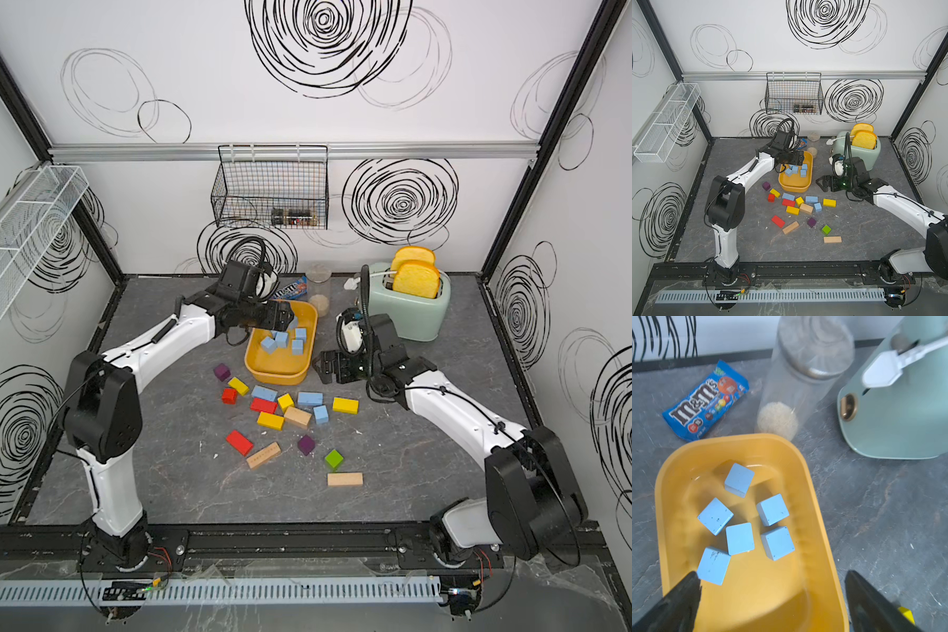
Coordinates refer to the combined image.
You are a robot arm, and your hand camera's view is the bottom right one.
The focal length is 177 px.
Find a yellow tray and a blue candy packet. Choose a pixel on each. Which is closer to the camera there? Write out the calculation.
Yellow tray: at (753, 437), depth ≈ 20.6 cm
Blue candy packet: at (706, 401), depth ≈ 26.4 cm
Depths: 20.6 < 26.4
Answer: yellow tray
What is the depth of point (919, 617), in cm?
27.1
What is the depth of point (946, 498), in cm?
34.7
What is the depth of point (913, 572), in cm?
28.9
